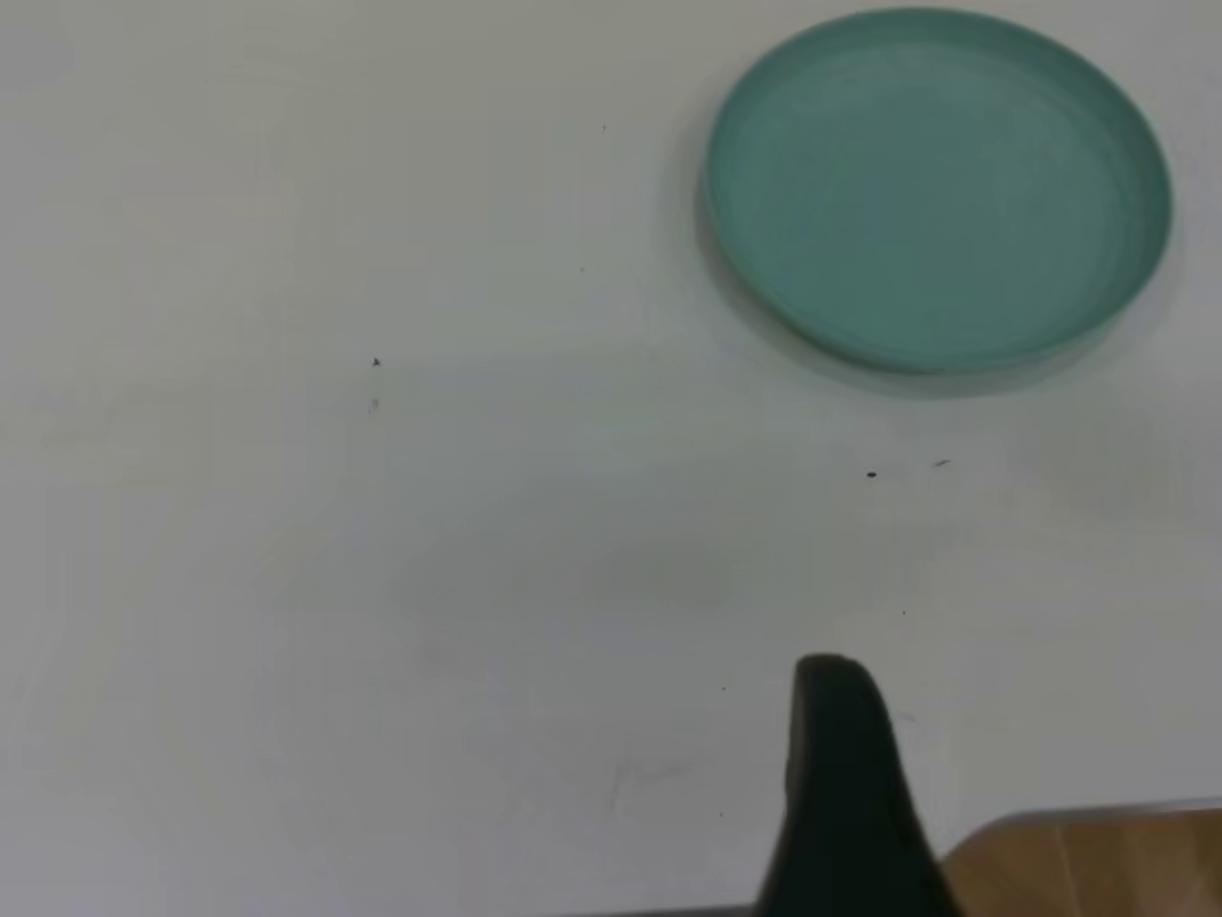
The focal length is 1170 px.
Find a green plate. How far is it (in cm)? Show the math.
Pixel: (936, 188)
Edges: (701, 191), (1171, 191)
Size in the image = 1171 - 701 = 470 px
Physical size ~ 20.1 cm
Distance = focal length * physical size / size in the image = 1170 * 20.1 / 470 = 50.0 cm
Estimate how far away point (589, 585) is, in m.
0.451
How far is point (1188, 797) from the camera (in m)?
0.413
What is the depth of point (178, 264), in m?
0.521
